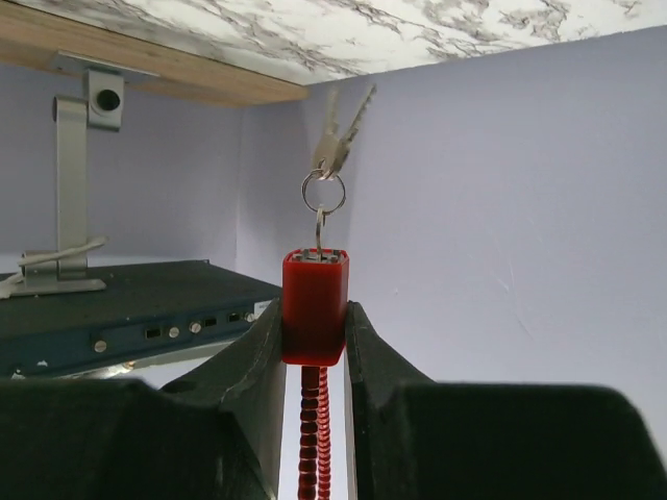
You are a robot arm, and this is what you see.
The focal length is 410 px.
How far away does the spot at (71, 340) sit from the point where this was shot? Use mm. About 355 mm.
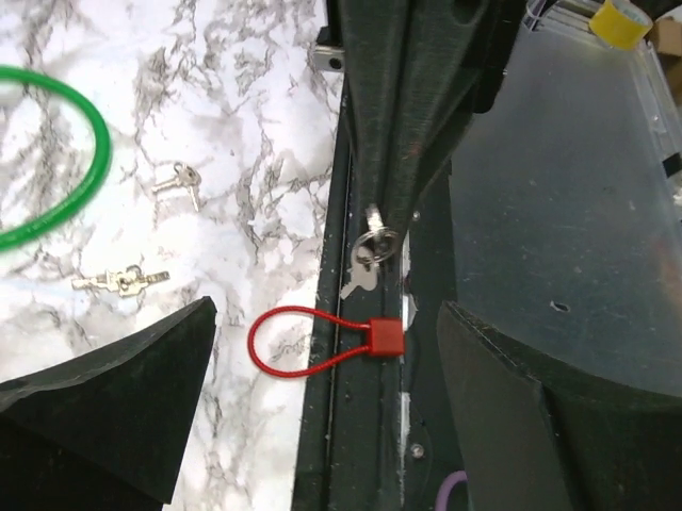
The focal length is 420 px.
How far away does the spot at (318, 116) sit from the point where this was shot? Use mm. About 488 mm.
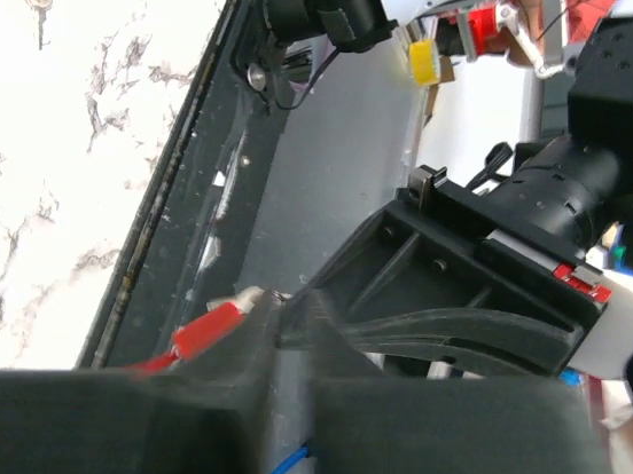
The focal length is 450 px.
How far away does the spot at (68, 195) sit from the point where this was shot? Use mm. About 331 mm.
